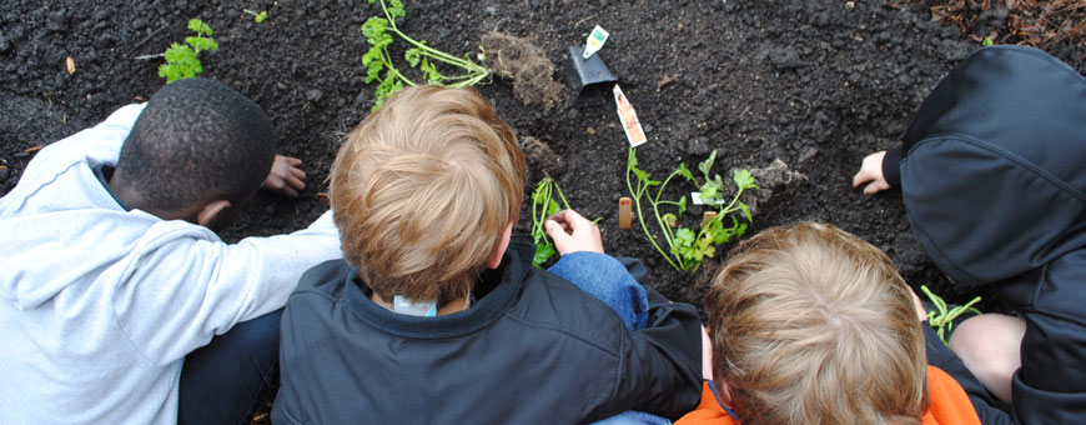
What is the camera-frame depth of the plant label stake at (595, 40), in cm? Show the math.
Edges: (604, 28), (583, 58)
Actual span across the line of sight ≈ 15.6 cm
Apparent span = √((604 − 583)² + (58 − 28)²) = 37 px
Focal length ≈ 610 px
Depth = focal length × actual span ÷ apparent span = 610 × 15.6 ÷ 37 = 257.2 cm
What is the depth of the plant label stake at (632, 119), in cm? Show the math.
Edges: (614, 85), (640, 145)
Actual span across the line of sight ≈ 27.4 cm
Apparent span = √((640 − 614)² + (145 − 85)²) = 65 px
Depth = focal length × actual span ÷ apparent span = 610 × 27.4 ÷ 65 = 257.1 cm
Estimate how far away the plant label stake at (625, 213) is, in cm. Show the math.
Edges: (625, 196), (625, 230)
Actual span across the line of sight ≈ 13.3 cm
Apparent span = 230 − 196 = 34 px
Depth = focal length × actual span ÷ apparent span = 610 × 13.3 ÷ 34 = 238.6 cm
